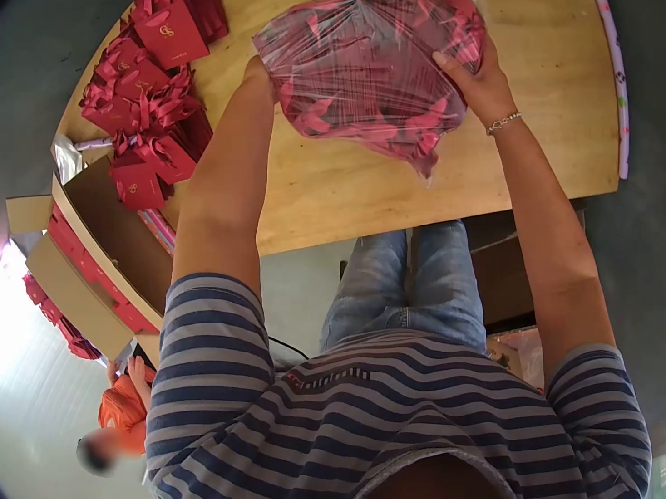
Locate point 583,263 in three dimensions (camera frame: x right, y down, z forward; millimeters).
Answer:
(260, 15, 204)

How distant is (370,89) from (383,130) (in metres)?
0.06

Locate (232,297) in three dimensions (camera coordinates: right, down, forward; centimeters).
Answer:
(-7.7, 3.6, 20.4)

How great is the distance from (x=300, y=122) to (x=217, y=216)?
0.18 meters

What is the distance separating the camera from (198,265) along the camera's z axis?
0.723 ft

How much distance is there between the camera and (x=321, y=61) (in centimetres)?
28.6

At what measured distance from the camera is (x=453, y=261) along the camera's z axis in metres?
0.59

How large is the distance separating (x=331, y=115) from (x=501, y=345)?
0.86m

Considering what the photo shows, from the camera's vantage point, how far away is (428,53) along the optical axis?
0.25m

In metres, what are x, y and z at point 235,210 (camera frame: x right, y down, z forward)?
(-0.100, -0.039, 0.270)

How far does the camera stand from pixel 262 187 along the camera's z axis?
1.037 feet

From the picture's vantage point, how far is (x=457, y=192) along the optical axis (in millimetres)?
536

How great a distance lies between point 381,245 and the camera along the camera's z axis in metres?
0.68

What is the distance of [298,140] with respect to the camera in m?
0.53

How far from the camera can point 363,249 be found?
671mm

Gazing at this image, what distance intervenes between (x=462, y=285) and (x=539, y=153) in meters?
0.37
